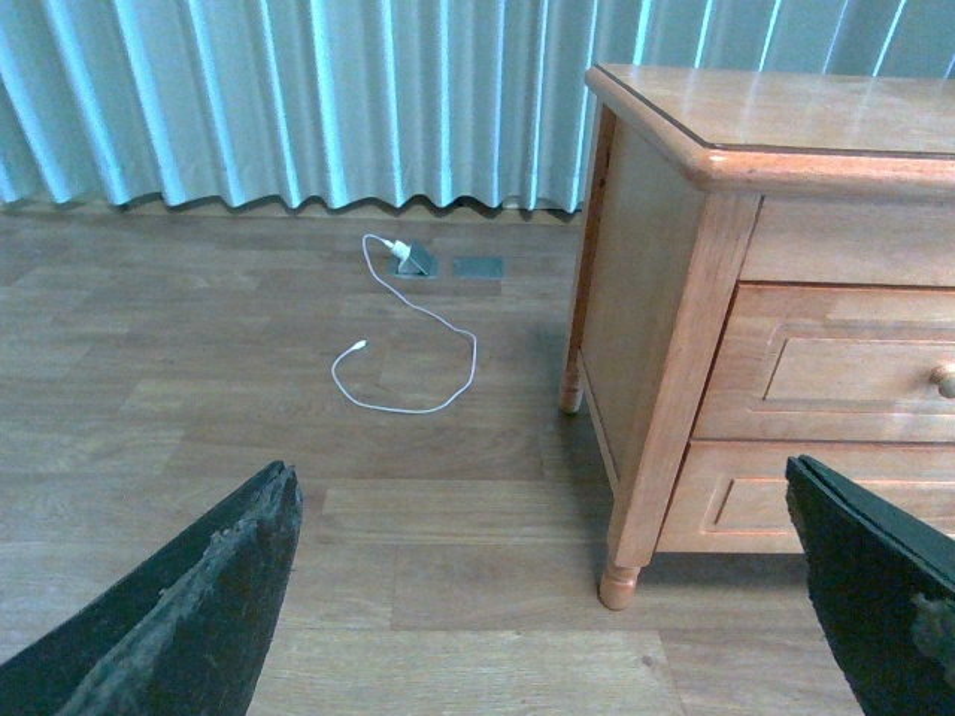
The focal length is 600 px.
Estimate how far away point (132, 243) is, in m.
1.62
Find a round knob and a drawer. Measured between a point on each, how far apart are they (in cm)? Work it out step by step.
Round knob: at (943, 376), depth: about 47.6 cm
Drawer: at (816, 364), depth: about 47.1 cm
Gap across the image: about 10.7 cm
Depth gap = 47.6 - 47.1 = 0.5 cm
Distance = sqrt(gap across the image^2 + depth gap^2) = sqrt(10.7^2 + 0.5^2) = 10.7 cm
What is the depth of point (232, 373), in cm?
108.3
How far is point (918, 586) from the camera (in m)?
0.07
